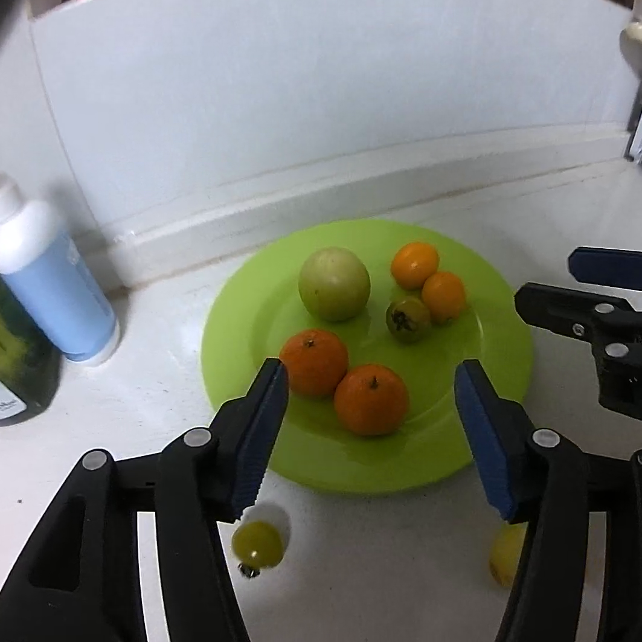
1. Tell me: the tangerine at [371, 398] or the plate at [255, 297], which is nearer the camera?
The tangerine
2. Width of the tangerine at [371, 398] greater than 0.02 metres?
Yes
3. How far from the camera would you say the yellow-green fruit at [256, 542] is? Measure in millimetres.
Roughly 139 millimetres
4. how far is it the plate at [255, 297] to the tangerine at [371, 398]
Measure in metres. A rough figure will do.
Roughly 0.13 metres
